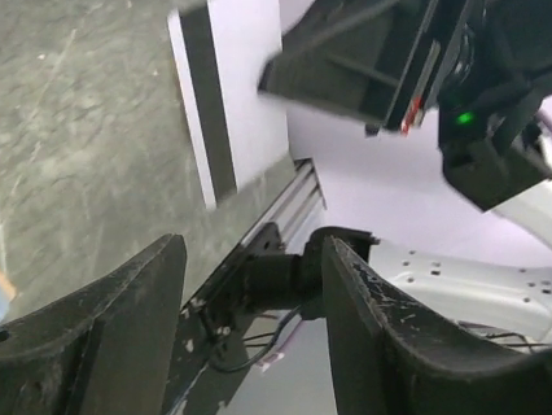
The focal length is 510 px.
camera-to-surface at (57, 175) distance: 37.2 cm.
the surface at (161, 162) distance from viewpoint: 48.4 cm.
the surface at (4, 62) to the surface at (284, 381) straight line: 49.7 cm.
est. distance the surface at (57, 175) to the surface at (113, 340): 32.0 cm.
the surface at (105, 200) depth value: 41.4 cm.
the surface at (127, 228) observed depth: 43.3 cm.
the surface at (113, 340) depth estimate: 8.5 cm.
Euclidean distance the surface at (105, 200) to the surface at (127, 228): 3.3 cm.
